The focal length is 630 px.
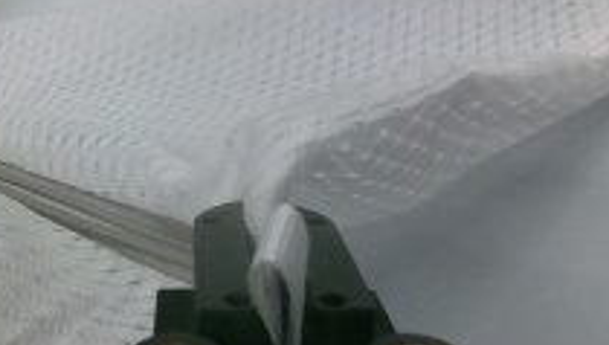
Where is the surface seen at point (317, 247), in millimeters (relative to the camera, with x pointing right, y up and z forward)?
(2, -11, 94)

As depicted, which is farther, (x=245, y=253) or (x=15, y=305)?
(x=15, y=305)

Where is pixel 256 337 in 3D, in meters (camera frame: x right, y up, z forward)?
(-0.006, -0.021, 0.079)

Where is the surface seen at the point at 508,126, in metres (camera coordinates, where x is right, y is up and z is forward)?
(0.058, 0.013, 0.196)

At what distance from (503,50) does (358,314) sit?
0.18 m

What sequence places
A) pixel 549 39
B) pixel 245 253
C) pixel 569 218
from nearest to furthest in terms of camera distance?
pixel 245 253 → pixel 569 218 → pixel 549 39

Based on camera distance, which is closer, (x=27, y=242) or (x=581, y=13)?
(x=27, y=242)

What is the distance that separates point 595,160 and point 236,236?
0.16 m

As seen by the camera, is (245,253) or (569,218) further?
(569,218)

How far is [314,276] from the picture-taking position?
8.6cm

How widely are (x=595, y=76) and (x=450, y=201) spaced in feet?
0.19

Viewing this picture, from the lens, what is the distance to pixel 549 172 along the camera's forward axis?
8.64 inches

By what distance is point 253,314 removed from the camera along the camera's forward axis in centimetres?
7.9

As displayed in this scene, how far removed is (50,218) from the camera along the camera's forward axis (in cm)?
19.6

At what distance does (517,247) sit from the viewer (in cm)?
20.4

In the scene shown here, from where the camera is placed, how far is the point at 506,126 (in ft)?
0.64

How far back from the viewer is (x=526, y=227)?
208 millimetres

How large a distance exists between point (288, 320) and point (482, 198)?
14.6cm

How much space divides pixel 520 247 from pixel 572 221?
0.02 m

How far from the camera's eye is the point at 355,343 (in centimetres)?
8.0

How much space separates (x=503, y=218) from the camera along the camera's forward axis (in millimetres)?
212

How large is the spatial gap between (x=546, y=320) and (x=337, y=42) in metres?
0.13

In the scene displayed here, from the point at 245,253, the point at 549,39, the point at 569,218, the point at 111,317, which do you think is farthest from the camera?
the point at 549,39
